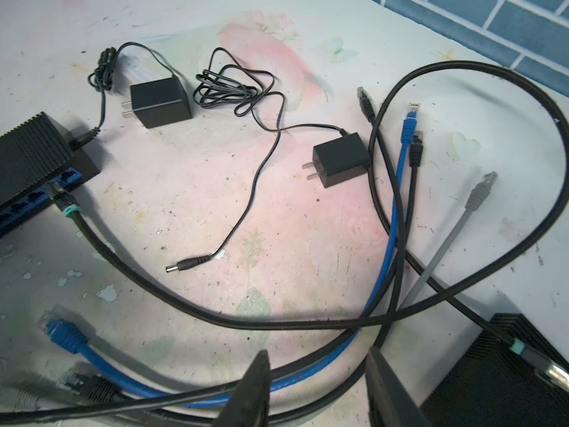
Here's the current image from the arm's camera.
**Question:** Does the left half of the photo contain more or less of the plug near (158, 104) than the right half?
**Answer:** more

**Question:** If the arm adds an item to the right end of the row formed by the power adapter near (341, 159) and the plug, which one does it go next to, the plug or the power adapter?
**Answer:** the power adapter

